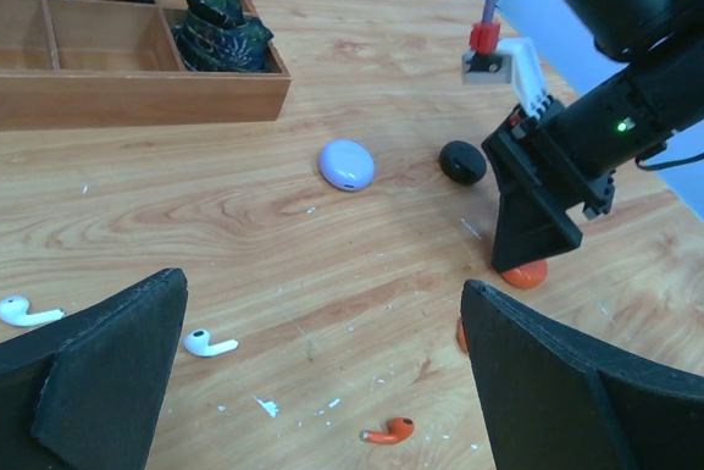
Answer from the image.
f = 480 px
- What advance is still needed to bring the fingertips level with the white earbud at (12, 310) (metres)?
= 0.045
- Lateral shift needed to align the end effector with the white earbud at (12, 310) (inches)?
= left: 6.7
